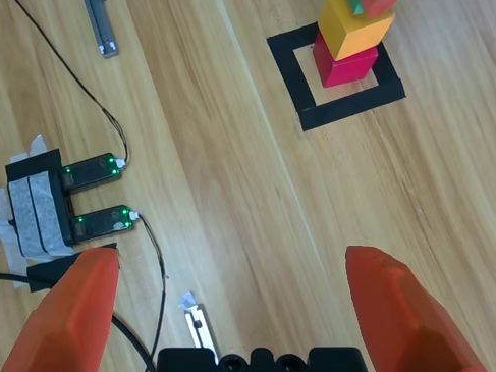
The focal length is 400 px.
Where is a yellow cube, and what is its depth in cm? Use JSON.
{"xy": [349, 34], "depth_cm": 30.0}
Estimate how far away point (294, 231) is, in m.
0.365
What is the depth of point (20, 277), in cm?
36.7
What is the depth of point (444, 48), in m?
0.376
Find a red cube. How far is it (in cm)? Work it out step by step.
Location: (351, 69)
Edges: (315, 57), (368, 72)
Apparent size = √((368 − 315)² + (72 − 57)²) = 55 px
Real size ≈ 5.0 cm
Distance = focal length × real size ÷ apparent size = 400 × 5.0 ÷ 55 = 36.4 cm
